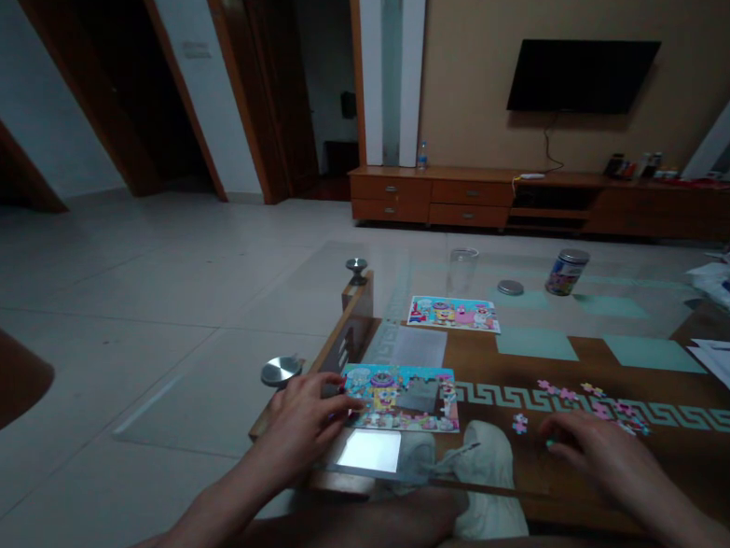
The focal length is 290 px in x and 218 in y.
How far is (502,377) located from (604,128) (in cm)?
198.2

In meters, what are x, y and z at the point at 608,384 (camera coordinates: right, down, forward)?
(0.587, 0.356, 0.641)

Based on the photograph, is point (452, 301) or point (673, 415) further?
point (452, 301)

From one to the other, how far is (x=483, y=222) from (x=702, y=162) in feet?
4.539

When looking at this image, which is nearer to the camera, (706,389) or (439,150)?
(706,389)

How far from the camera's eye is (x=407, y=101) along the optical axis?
158.9cm

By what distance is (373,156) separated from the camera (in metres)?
1.859

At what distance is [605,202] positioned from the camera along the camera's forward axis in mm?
1459

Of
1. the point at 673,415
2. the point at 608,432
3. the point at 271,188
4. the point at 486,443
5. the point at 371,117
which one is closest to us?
the point at 608,432

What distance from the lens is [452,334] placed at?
843 mm

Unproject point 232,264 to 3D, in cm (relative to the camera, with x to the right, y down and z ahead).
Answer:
(-63.2, -6.3, 154.2)

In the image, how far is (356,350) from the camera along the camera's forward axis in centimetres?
83.9

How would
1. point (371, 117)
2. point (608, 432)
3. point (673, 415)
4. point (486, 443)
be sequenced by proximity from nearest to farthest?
point (608, 432), point (673, 415), point (486, 443), point (371, 117)

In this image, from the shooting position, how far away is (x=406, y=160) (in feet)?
5.872

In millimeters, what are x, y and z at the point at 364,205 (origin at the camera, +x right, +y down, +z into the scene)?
(4, -551, 1760)

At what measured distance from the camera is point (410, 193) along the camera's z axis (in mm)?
1636

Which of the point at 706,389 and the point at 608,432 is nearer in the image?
the point at 608,432

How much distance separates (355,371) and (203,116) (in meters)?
2.430

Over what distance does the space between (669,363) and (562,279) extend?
0.741ft

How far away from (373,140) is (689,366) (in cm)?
194.9

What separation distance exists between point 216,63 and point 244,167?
76.6 cm

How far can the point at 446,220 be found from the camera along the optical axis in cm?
174.2

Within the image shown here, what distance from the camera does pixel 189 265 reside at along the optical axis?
5.048ft
